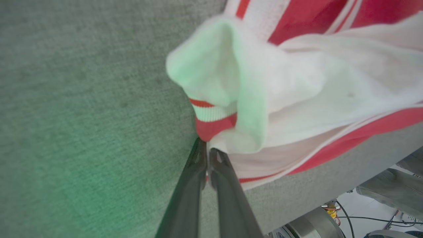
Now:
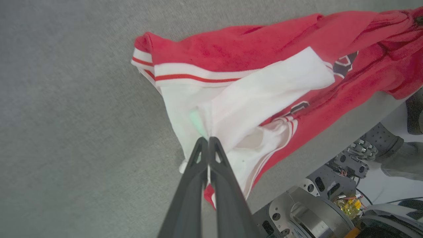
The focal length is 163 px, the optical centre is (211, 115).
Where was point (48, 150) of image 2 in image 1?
out of view
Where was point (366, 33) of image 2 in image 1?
out of view
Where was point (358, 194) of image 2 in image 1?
[337, 206]
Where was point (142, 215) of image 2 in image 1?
[111, 208]
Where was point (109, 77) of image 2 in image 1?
out of view
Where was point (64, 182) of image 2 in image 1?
out of view
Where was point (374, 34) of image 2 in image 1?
out of view
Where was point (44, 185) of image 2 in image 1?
out of view
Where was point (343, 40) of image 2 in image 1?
out of view
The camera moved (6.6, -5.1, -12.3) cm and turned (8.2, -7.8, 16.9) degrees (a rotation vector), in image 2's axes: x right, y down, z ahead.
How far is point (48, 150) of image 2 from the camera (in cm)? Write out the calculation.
Same point in image 1: out of view, so can't triangulate
Depth by eye ≈ 19.0 cm
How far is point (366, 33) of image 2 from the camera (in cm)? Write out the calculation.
Same point in image 1: out of view, so can't triangulate
Depth by eye ≈ 21.8 cm
